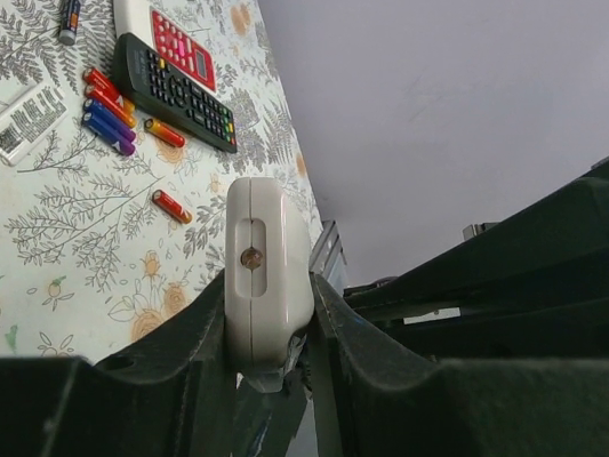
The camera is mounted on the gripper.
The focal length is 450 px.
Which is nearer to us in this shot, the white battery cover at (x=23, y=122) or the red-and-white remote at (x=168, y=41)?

When the white battery cover at (x=23, y=122) and the red-and-white remote at (x=168, y=41) are compared by distance to the camera, the closer is the white battery cover.

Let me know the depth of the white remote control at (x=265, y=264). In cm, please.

The distance from the camera to the white remote control at (x=265, y=264) is 10.2 centimeters.

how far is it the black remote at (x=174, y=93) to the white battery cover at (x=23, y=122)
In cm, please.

The white battery cover at (x=23, y=122) lies at a distance from the black remote at (x=174, y=93) of about 13.9 centimeters.

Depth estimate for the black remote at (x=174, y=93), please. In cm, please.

In this image, the depth of the black remote at (x=174, y=93) is roughly 35.9 centimeters.

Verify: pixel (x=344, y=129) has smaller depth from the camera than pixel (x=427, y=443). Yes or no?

No.

